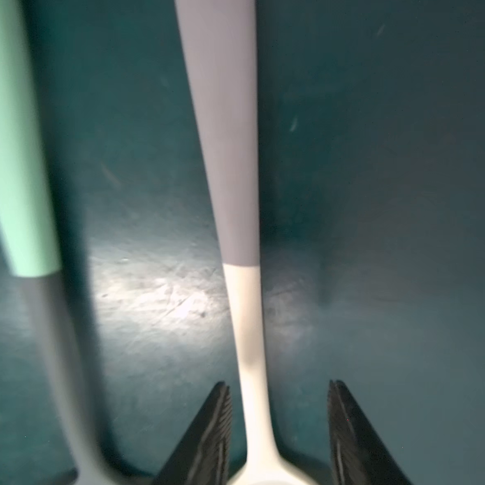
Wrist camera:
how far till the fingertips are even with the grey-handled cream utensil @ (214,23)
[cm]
3.0

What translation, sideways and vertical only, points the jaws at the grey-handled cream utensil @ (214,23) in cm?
1.8 to the left and 10.4 up

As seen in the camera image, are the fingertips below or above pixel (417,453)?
above

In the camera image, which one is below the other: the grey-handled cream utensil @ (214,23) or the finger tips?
the finger tips

